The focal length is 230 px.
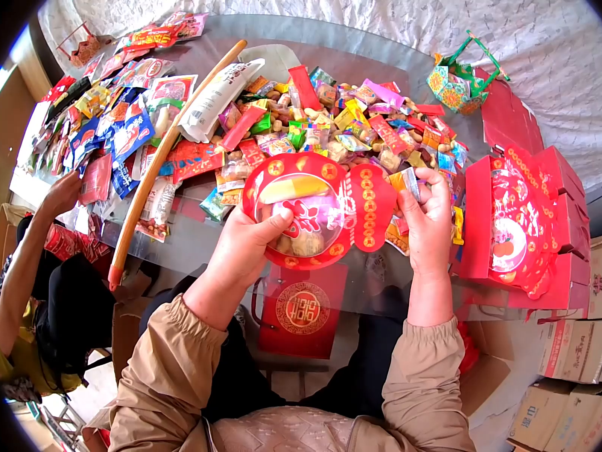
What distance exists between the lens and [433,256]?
0.833ft

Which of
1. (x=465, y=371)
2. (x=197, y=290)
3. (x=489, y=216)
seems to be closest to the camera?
(x=197, y=290)

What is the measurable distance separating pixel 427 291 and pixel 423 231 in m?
0.09

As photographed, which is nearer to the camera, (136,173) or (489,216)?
(489,216)

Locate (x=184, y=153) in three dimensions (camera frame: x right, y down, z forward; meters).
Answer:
(-0.225, -0.138, 0.392)

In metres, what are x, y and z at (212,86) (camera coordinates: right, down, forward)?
(-0.172, -0.264, 0.360)

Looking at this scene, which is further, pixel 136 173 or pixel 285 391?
pixel 285 391

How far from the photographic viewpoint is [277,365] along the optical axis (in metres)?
0.74

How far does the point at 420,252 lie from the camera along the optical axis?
0.26 m

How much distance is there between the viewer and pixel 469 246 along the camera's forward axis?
376 millimetres

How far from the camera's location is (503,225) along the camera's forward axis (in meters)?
0.34

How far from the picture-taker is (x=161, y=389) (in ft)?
0.65

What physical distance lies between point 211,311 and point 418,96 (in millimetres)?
957

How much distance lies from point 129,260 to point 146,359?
916mm

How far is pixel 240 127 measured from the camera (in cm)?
37.7

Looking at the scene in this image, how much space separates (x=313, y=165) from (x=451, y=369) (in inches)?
13.81

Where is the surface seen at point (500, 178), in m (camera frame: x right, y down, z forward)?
(0.434, -0.107, 0.360)

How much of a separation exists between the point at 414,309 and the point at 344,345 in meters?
0.63

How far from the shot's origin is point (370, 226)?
0.28 metres

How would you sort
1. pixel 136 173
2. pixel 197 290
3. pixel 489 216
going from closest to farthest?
pixel 197 290 → pixel 489 216 → pixel 136 173

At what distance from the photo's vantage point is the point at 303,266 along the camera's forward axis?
1.046ft

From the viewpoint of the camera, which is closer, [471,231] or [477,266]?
[477,266]

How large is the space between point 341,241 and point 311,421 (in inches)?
11.40
